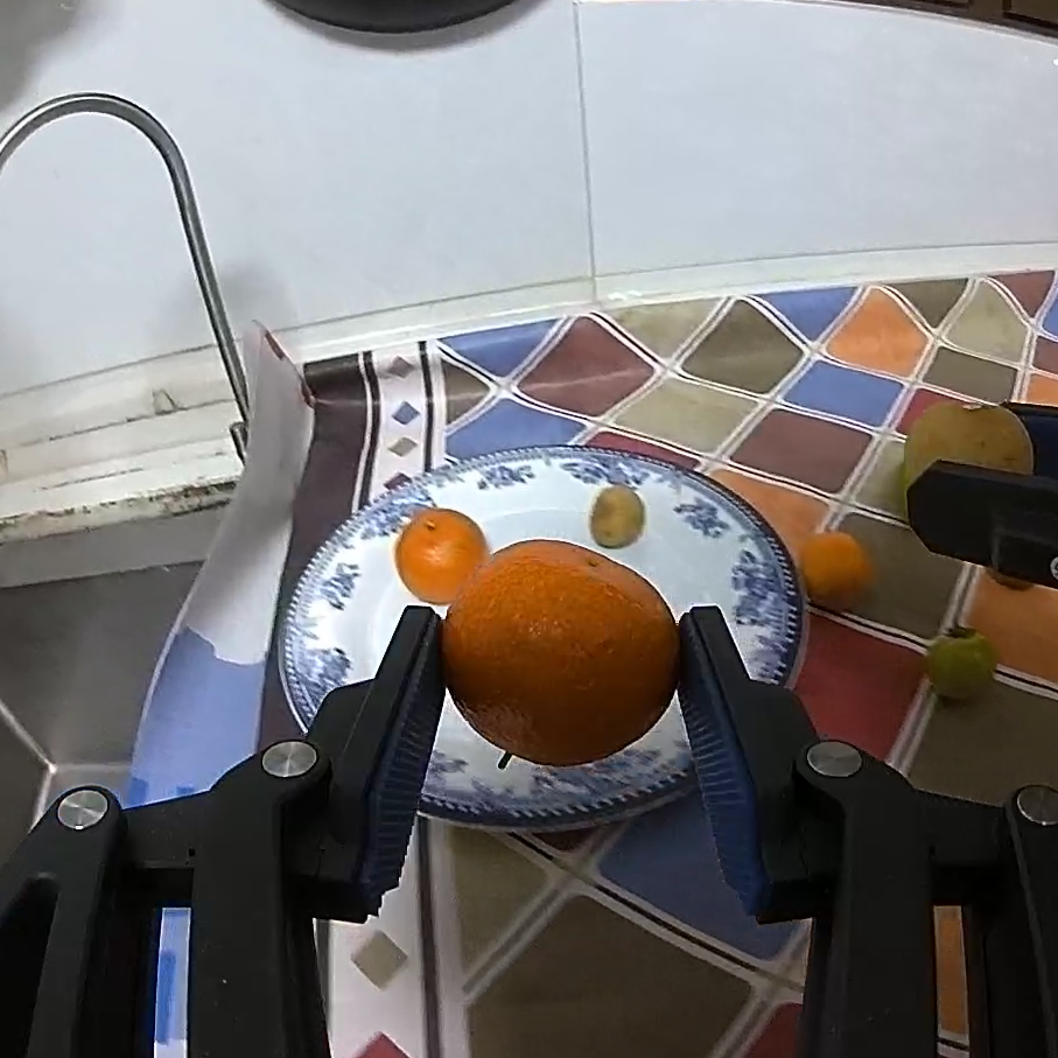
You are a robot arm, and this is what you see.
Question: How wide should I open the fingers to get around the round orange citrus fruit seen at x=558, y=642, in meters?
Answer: 0.04 meters

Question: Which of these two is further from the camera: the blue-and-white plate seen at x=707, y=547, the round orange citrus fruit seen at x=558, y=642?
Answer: the blue-and-white plate

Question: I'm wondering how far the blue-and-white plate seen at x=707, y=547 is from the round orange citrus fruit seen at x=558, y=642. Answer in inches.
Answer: 9 inches

